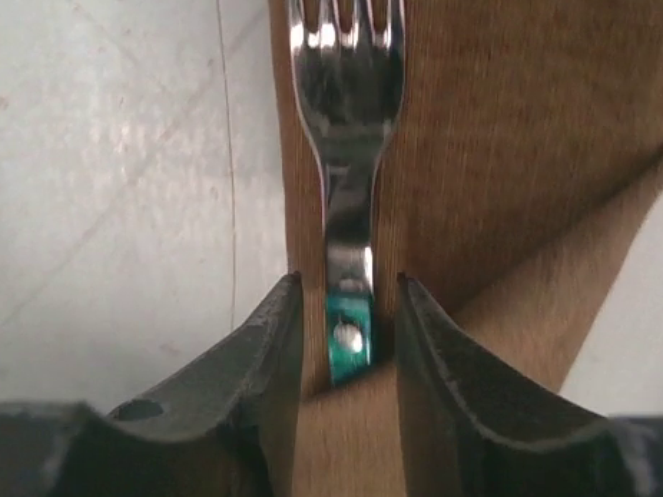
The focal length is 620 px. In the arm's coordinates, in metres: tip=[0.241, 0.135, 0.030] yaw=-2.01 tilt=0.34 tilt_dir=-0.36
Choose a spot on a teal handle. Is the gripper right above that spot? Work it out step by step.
Teal handle: at (348, 307)
Going straight down, the gripper lands at: (349, 287)
Offset right in the image ~ 0.000 m
Offset up in the image ~ 0.000 m
Image right, in the arm's axes = (cos(yaw), sin(yaw)) = (cos(-2.01), sin(-2.01)) = (-0.425, -0.905)
Image up, in the arm's axes = (-sin(yaw), cos(yaw)) = (0.905, -0.425)
Move = offset right * image right + offset up * image up = 0.000 * (-0.425, -0.905) + 0.000 * (0.905, -0.425) = (0.000, 0.000) m
Goal = tip + move = (0.241, 0.135) + (0.000, 0.000) = (0.241, 0.135) m
Distance to move = sqrt(0.000**2 + 0.000**2) = 0.000 m
Lined up (within 0.02 m)? 0.000 < 0.02, so yes
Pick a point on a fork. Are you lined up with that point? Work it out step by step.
Fork: at (348, 60)
Going straight down, the gripper lands at: (349, 287)
Offset right in the image ~ 0.000 m
Offset up in the image ~ 0.055 m
Image right, in the arm's axes = (cos(yaw), sin(yaw)) = (cos(-2.01), sin(-2.01)) = (-0.425, -0.905)
Image up, in the arm's axes = (-sin(yaw), cos(yaw)) = (0.905, -0.425)
Move = offset right * image right + offset up * image up = 0.000 * (-0.425, -0.905) + 0.055 * (0.905, -0.425) = (0.050, -0.023) m
Goal = tip + move = (0.241, 0.135) + (0.050, -0.023) = (0.291, 0.112) m
Distance to move = sqrt(0.050**2 + (-0.023)**2) = 0.055 m
Lined up (within 0.02 m)? 0.055 >= 0.02, so no
